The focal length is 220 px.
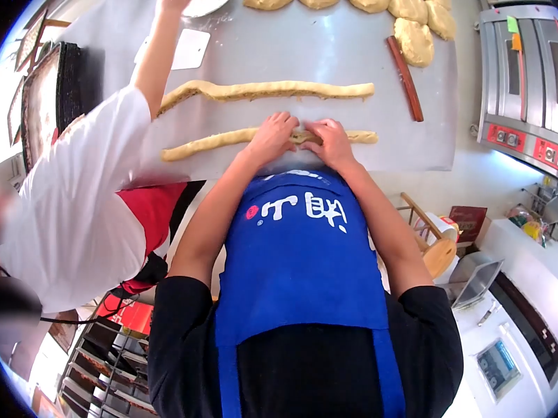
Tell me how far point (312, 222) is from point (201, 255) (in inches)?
8.15

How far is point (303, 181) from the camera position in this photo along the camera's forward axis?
0.463 metres

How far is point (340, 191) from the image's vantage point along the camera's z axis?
18.23 inches

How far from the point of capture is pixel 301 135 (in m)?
0.527

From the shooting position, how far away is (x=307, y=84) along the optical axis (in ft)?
1.576

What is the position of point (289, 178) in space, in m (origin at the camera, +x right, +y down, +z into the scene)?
(0.024, -0.070, 0.485)

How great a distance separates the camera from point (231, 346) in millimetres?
193

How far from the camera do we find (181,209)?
81.0 centimetres

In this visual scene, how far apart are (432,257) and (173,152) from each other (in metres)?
1.214

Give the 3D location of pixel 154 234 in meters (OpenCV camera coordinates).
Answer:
(-0.346, 0.072, 0.521)

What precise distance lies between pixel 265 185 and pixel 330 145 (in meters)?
0.173

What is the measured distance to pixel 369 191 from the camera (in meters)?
0.445

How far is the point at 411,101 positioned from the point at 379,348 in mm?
633

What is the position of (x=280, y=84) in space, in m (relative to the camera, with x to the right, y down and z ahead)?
(-0.001, -0.311, 0.476)

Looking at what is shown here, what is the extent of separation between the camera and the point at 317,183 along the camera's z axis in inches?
18.22

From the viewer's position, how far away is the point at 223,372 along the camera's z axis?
0.558 ft
